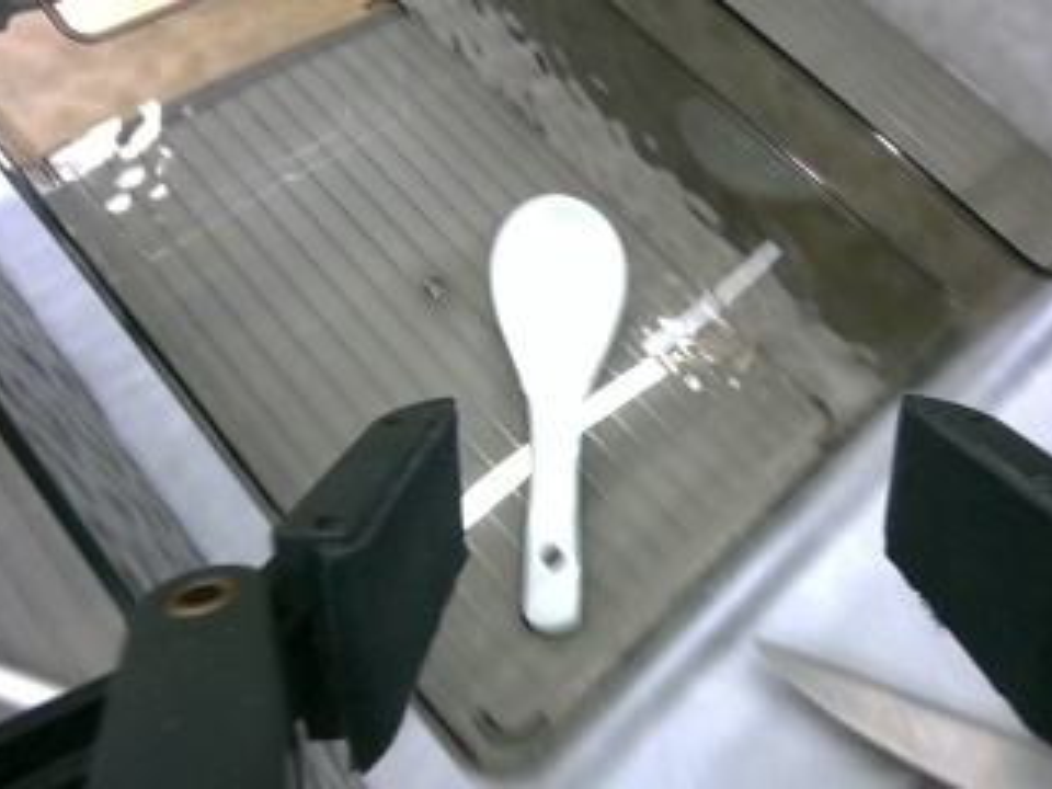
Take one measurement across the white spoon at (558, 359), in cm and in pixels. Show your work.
Real size ≈ 13.6 cm
Endpoints: (558, 195), (558, 632)
Apparent size = 632 − 195 = 437 px
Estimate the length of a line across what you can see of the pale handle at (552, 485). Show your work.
Real size ≈ 6.7 cm
Endpoints: (552, 402), (552, 632)
Apparent size = 632 − 402 = 230 px
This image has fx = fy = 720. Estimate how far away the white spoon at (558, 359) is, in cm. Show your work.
Depth = focal length × real size ÷ apparent size = 720 × 13.6 ÷ 437 = 22.4 cm
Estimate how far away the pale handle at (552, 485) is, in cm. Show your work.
Depth = focal length × real size ÷ apparent size = 720 × 6.7 ÷ 230 = 21.0 cm
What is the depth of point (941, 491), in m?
0.087
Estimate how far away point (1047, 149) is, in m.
0.308
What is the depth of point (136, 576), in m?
0.138
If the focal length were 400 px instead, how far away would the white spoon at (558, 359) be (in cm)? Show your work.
Depth = focal length × real size ÷ apparent size = 400 × 13.6 ÷ 437 = 12.4 cm
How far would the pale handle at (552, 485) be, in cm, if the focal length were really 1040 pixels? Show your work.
Depth = focal length × real size ÷ apparent size = 1040 × 6.7 ÷ 230 = 30.3 cm
